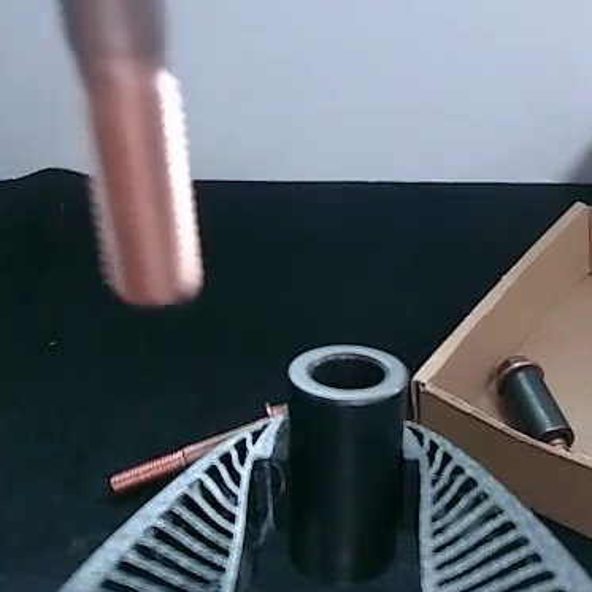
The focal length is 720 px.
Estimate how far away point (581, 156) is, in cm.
44.9
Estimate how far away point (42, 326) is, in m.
0.394
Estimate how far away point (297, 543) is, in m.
0.127
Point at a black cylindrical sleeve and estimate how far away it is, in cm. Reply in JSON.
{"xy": [348, 481], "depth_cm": 11.8}
